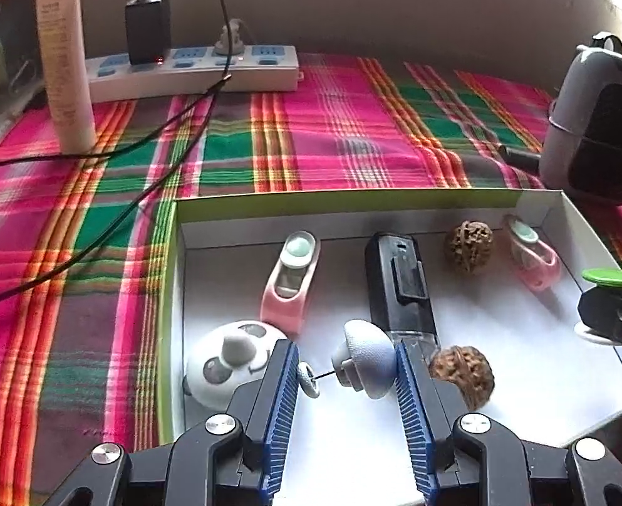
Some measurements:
Quick one: the point at (x=529, y=261) or the point at (x=349, y=377), which is farther out from the camera?
Answer:
point at (x=529, y=261)
Which is farther out, the point at (x=606, y=305) or the point at (x=64, y=182)?
Answer:
point at (x=64, y=182)
Could you estimate how far the point at (x=124, y=195) is from the camera (cm)? Roughly is fine. Number only.
Answer:
23
What is the depth value of the point at (x=49, y=94) (cm)? Roughly is fine. Number only.
Answer:
22
So how far away from us is the point at (x=220, y=350) in this picture (cm)? Roughly is fine. Number only.
Answer:
14
Calculate the distance from the point at (x=606, y=305) to the point at (x=349, y=377). Use cm. Roughly is fine. Number only.
Answer:
12
How far is the point at (x=124, y=195) located from the point at (x=529, y=261) (cm)? Roughly is fine. Number only.
Answer:
25
